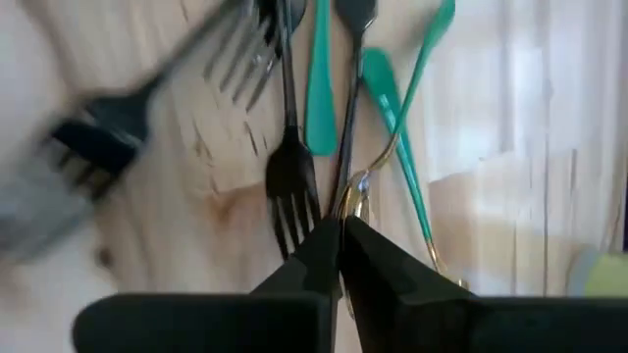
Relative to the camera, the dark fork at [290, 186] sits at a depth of 148 mm.
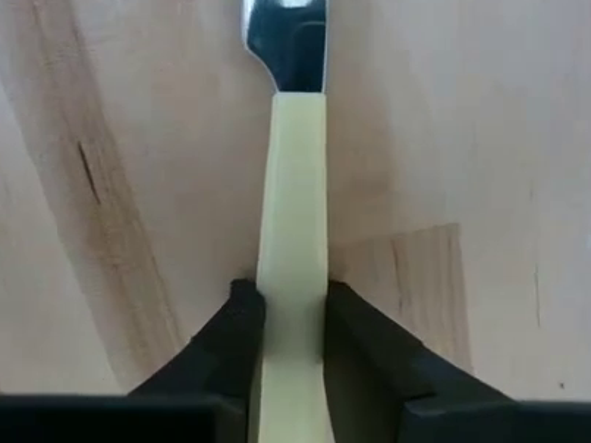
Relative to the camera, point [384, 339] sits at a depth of 77 mm.
